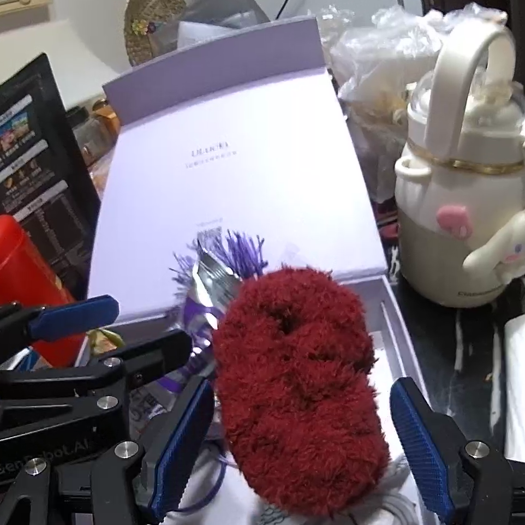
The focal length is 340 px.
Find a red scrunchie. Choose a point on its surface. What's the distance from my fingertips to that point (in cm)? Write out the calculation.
Where the fingertips would meet: pixel (304, 384), depth ~ 12.9 cm
Red scrunchie: pixel (295, 356), depth ~ 12.2 cm
Forward = object depth - fingertip depth = 12.2 - 12.9 = -0.7 cm
Right of the fingertips ~ -0.3 cm
Down from the fingertips ~ -1.3 cm
Straight-line distance = sqrt(forward**2 + right**2 + down**2) = sqrt((-0.7)**2 + (-0.3)**2 + (-1.3)**2) = 1.5 cm
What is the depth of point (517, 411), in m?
0.157
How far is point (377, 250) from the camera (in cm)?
20.2
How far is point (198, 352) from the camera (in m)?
0.169
